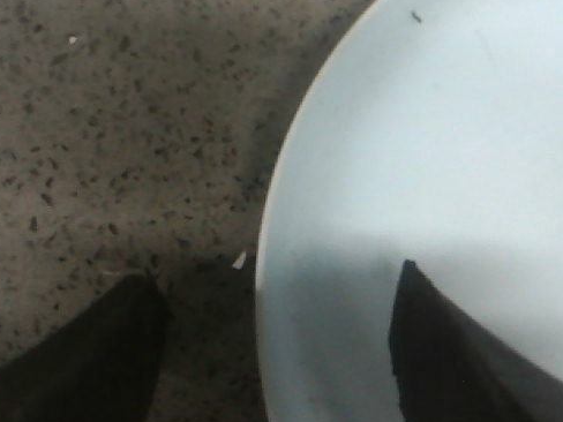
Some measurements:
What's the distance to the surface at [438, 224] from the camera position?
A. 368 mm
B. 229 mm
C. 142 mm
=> C
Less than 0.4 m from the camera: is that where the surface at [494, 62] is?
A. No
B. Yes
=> B
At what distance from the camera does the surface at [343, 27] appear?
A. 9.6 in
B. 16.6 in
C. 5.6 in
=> C
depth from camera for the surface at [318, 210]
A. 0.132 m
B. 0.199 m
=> A
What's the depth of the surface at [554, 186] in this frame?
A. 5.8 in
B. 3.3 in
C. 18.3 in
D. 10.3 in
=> A
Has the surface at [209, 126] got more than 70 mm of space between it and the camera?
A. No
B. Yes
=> B
